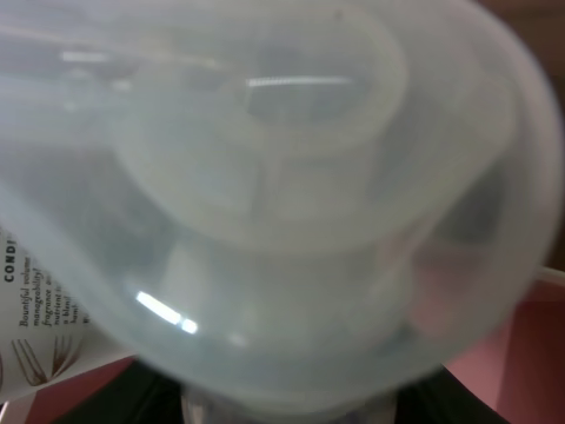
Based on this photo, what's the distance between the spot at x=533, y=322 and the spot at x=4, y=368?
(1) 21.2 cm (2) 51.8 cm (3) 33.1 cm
1
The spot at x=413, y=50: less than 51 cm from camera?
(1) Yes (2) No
1
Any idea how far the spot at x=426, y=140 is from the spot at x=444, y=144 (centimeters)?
1.0 cm.
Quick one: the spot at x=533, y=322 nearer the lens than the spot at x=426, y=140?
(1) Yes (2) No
1
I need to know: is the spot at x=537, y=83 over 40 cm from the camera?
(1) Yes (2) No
2
